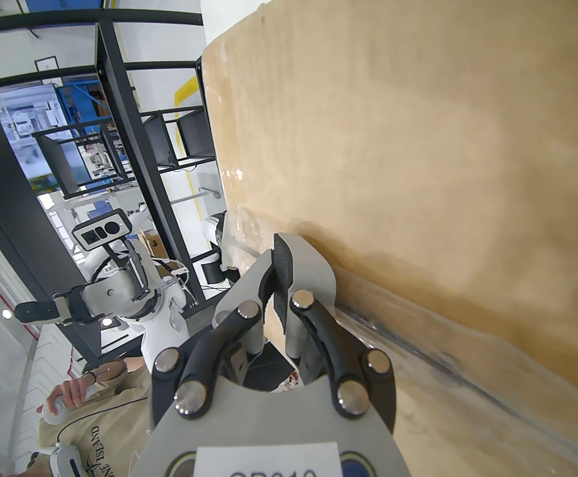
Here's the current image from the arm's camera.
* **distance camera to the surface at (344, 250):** 9.2 cm
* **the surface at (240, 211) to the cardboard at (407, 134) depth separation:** 9.3 cm
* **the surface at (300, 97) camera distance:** 7.5 cm
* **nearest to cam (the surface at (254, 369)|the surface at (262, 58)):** The surface at (262, 58)
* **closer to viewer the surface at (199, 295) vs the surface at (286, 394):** The surface at (286, 394)
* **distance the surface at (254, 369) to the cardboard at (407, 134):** 90.4 cm
